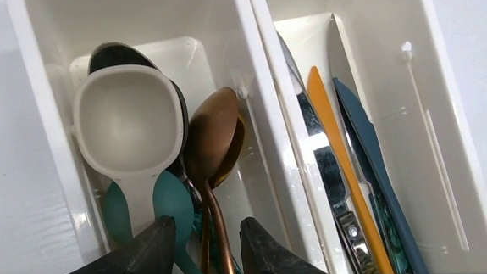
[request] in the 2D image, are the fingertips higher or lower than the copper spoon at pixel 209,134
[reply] lower
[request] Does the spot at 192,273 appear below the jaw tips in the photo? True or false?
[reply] true
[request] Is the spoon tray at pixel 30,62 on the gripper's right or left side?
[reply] left
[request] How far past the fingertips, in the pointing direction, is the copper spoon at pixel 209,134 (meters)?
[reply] around 0.032 m
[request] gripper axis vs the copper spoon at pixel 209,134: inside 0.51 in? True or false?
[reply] false
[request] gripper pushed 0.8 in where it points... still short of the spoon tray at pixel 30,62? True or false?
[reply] true
